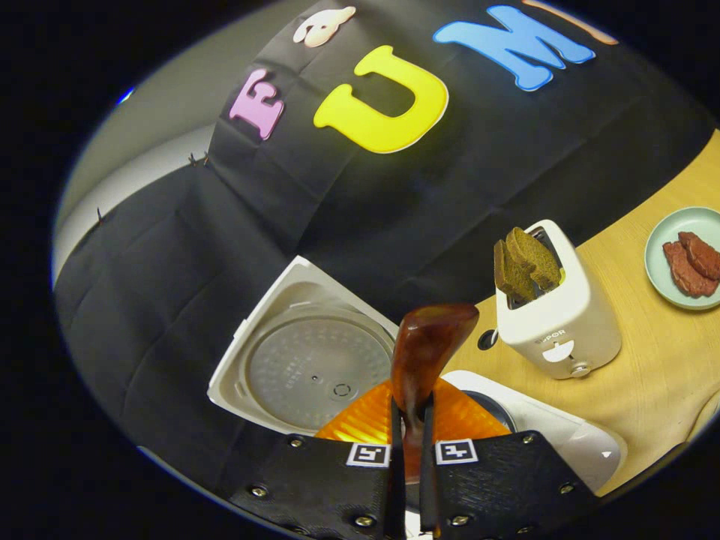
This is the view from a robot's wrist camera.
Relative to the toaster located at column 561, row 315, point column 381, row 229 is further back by 48.4 centimetres.
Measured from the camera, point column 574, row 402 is 17.8 centimetres away.
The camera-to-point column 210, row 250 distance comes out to 93.0 centimetres.
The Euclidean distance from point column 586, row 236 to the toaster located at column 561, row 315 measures 44.3 centimetres.
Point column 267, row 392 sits 23.8 centimetres from the camera.
